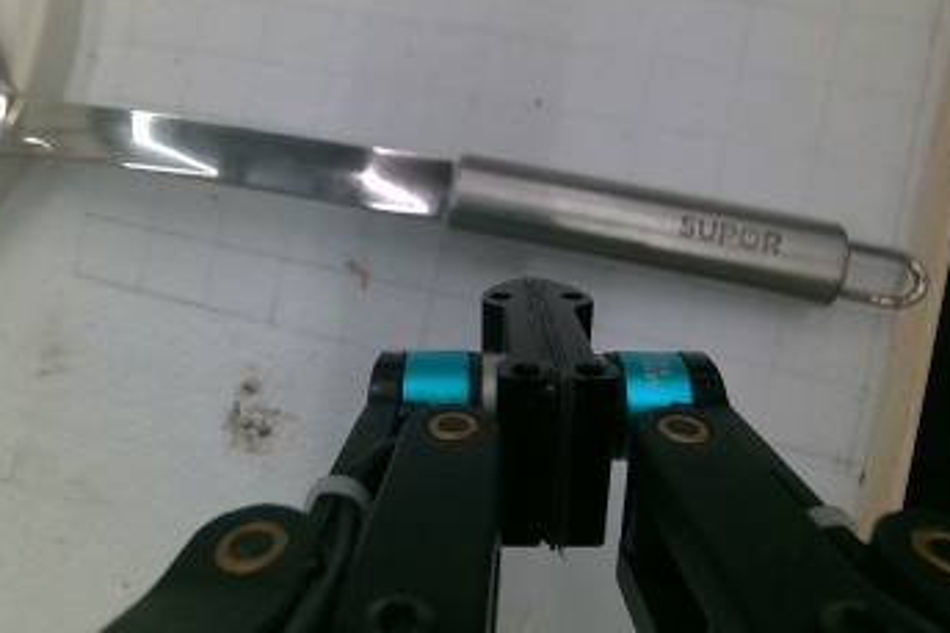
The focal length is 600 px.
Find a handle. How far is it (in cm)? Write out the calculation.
Pixel: (644, 225)
Edges: (454, 186), (925, 283)
Size in the image = √((925 - 454)² + (283 - 186)²) = 481 px
Real size ≈ 12.5 cm
Depth = focal length × real size / size in the image = 600 × 12.5 / 481 = 15.6 cm
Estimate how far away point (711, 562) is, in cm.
5.1
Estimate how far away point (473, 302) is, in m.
0.175
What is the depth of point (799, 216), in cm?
15.3
